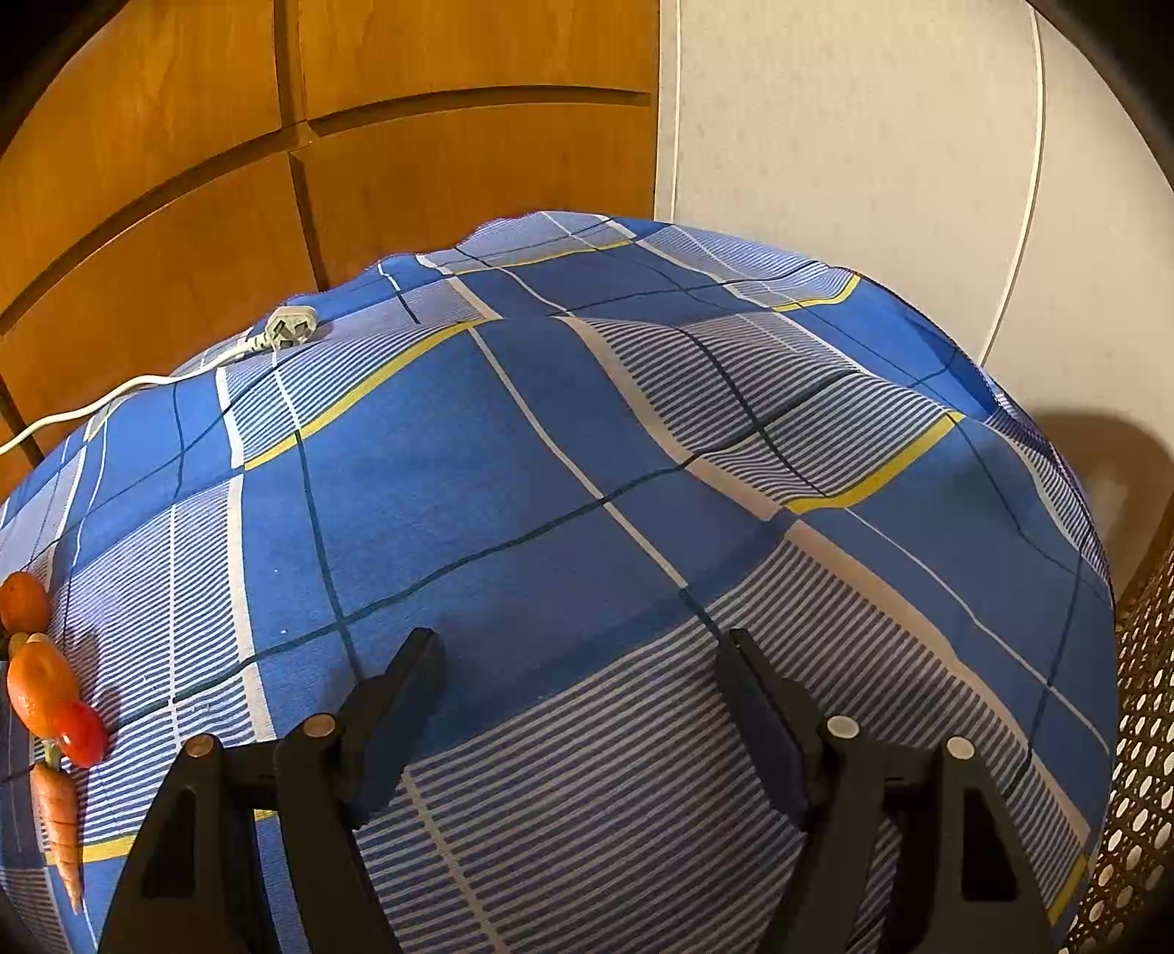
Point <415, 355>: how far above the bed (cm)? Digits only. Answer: 2.1
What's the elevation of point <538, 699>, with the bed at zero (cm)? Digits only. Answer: 0.0
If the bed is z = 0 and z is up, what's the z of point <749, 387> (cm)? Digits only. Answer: 1.6
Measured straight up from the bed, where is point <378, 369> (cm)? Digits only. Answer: 1.7
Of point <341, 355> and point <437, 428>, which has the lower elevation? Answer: point <437, 428>
